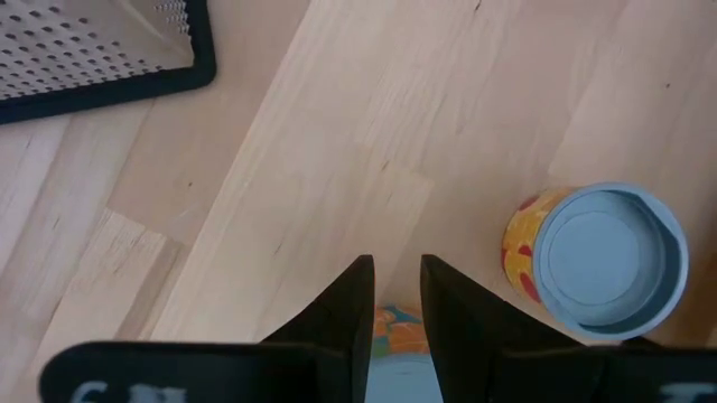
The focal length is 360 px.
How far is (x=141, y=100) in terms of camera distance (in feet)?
0.577

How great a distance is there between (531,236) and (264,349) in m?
0.144

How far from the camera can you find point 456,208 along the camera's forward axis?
179 mm

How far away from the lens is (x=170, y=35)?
0.486 feet

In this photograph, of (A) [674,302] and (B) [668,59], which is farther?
(B) [668,59]

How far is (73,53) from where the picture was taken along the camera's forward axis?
0.443ft

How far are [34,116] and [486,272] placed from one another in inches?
9.11

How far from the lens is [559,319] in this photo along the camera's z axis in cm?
14.7

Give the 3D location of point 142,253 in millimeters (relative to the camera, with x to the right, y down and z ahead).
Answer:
(-108, 24, 177)

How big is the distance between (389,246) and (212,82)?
0.387ft

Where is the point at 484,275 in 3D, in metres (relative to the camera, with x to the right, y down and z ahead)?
(0.061, 0.035, 0.179)

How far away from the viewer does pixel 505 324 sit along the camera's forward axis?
0.065m

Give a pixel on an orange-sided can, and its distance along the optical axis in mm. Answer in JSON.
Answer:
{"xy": [392, 326], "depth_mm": 153}

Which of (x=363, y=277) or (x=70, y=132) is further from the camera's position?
(x=70, y=132)

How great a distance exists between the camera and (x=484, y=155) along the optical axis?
0.178 metres

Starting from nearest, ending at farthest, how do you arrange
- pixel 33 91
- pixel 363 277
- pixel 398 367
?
pixel 363 277
pixel 398 367
pixel 33 91

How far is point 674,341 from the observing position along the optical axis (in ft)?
0.594

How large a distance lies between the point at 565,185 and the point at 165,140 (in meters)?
0.198

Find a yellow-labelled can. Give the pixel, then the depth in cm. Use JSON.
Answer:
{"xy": [599, 258], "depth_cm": 15.5}
